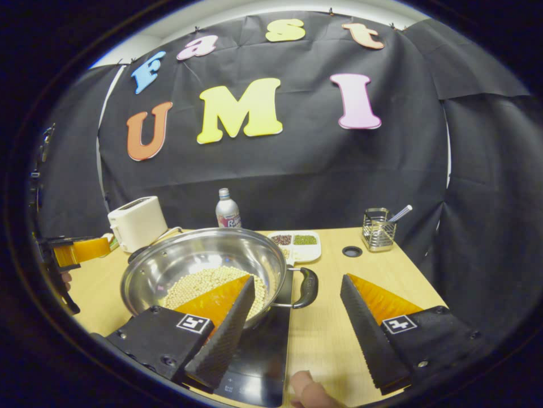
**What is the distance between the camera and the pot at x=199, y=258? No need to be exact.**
Approximately 13 in.

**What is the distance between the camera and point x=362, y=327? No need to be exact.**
Approximately 3 in.

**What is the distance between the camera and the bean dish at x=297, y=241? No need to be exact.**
Approximately 20 in.

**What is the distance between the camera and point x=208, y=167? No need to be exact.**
Approximately 28 in.

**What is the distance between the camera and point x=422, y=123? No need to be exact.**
Approximately 19 in.

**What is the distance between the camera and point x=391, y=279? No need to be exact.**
Approximately 11 in.

